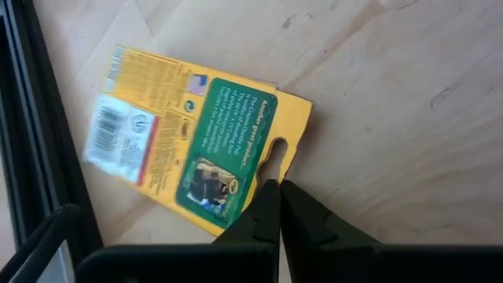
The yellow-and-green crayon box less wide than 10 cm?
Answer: Yes
